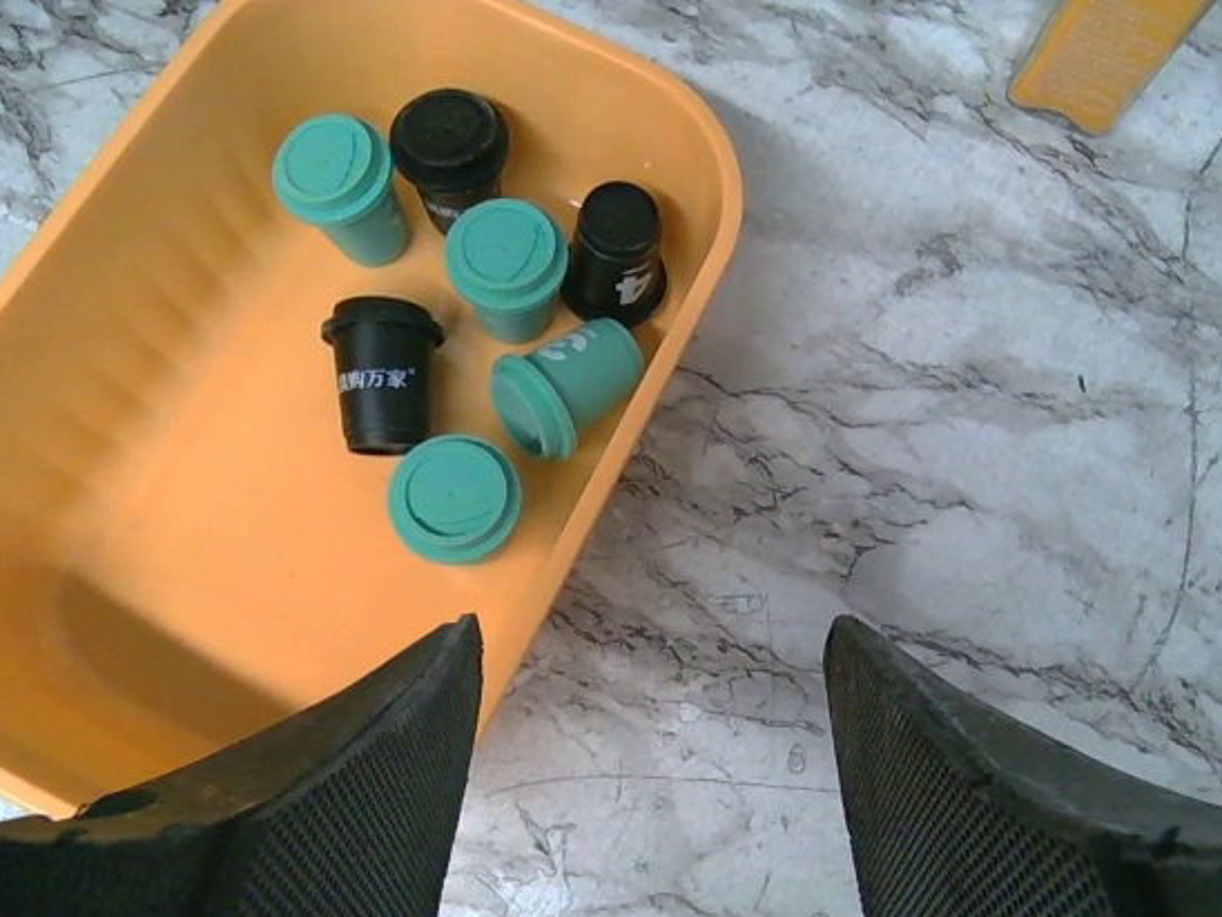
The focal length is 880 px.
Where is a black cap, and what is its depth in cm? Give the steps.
Location: (451, 132)
Endpoints: (391, 139), (507, 139)
Apparent span = 507 - 391 = 116 px
Actual span ≈ 3.5 cm
Distance = focal length * actual span / apparent span = 880 * 3.5 / 116 = 26.6 cm
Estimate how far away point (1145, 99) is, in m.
0.336
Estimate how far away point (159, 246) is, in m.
0.255
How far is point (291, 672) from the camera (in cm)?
26.4
